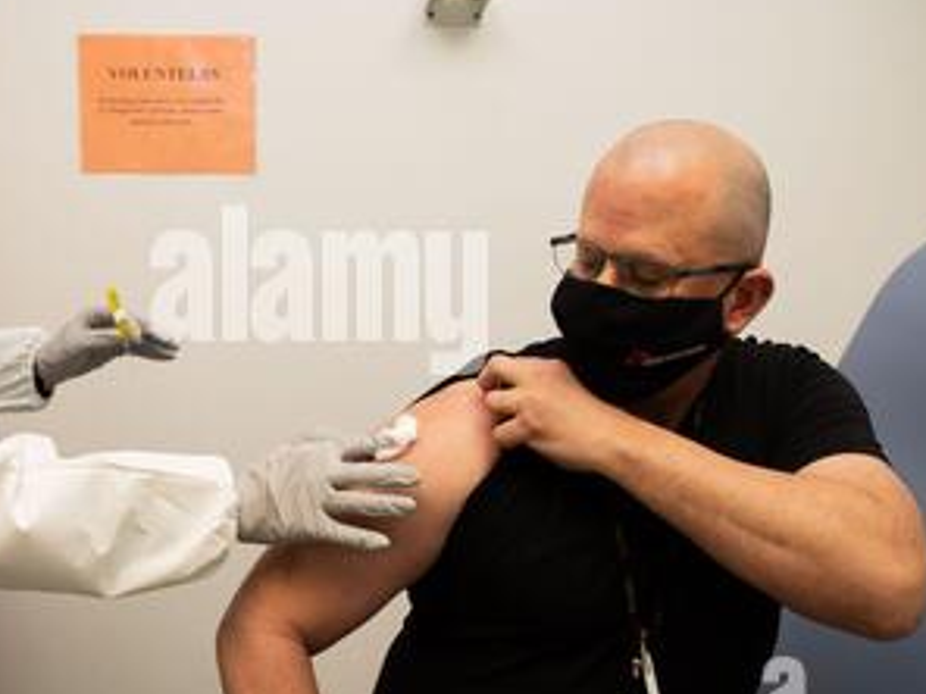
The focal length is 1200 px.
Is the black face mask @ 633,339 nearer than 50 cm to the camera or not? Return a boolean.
False
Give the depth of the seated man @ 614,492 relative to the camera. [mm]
992
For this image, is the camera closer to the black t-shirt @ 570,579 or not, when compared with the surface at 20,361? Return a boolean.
True
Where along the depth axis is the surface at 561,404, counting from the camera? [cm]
96.2
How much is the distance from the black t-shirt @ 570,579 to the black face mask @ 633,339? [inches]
7.9
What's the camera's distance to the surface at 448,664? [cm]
99.0
